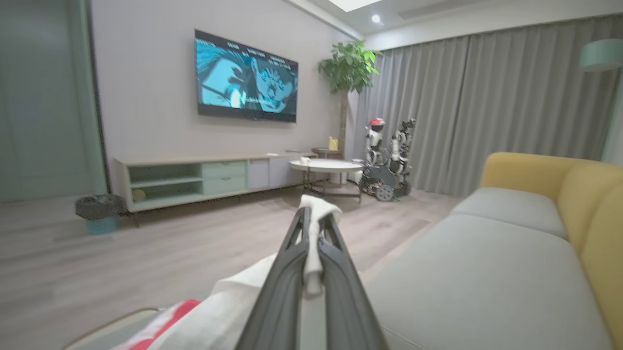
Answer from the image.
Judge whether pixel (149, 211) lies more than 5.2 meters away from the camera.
No.
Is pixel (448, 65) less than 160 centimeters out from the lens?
No.
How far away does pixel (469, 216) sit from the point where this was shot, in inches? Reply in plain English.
Pixel (469, 216) lies at roughly 50.9 inches from the camera.
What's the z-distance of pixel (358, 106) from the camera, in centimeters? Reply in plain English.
Pixel (358, 106) lies at roughly 401.0 centimeters from the camera.
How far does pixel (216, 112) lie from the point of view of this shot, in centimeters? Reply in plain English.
Pixel (216, 112) lies at roughly 231.3 centimeters from the camera.
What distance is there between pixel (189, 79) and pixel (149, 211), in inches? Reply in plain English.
Measured in 3D, the distance from pixel (189, 79) to pixel (149, 211) is 49.0 inches.
